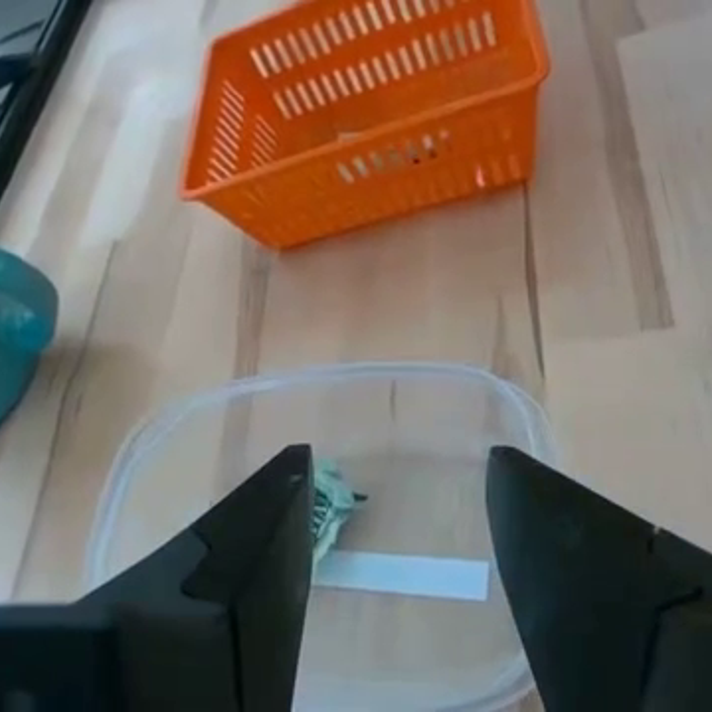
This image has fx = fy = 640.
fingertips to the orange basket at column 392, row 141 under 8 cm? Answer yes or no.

No.

